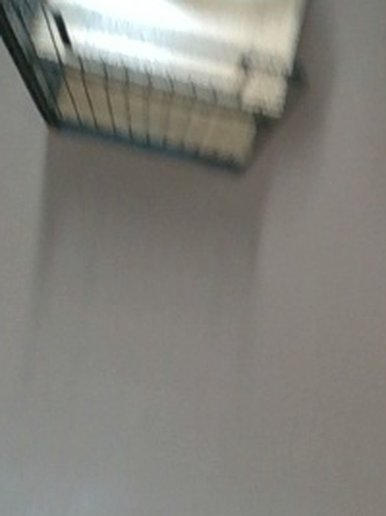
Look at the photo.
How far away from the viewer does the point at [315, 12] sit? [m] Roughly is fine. About 0.63 meters
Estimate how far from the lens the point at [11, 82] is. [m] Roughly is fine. About 0.61 meters
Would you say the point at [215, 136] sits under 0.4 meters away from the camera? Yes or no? No
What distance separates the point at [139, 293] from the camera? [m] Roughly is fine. About 0.61 meters
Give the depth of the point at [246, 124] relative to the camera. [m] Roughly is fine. About 0.59 meters
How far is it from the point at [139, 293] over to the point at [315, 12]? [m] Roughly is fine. About 0.28 meters
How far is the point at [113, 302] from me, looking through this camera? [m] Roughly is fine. About 0.60 meters
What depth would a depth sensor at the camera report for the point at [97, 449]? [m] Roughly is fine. About 0.60 meters
